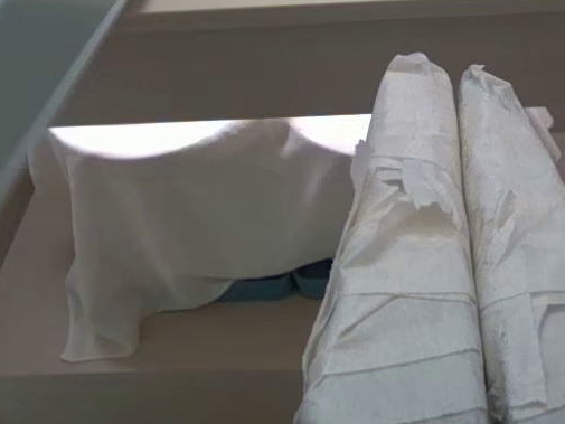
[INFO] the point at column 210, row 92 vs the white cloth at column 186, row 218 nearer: point at column 210, row 92
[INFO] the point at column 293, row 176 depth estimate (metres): 0.725
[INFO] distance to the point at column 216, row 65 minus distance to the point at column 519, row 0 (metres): 0.070
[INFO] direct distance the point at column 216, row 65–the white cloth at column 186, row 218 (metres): 0.317
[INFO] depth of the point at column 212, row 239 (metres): 0.793
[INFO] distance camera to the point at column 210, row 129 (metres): 0.730
